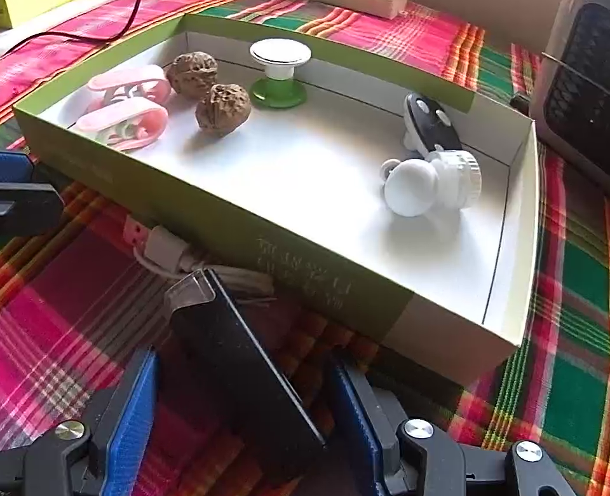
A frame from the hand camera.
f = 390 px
> How far does the point at x=499, y=128 lie from the point of view of this shot? [millimetres] No need to be exact.
194 mm
> distance from camera to the point at x=265, y=282? [millimetres] No need to be exact.
132 mm
> How much further away from here is the point at x=434, y=55 than the point at x=216, y=303? [millimetres] No need to be exact.
201 mm
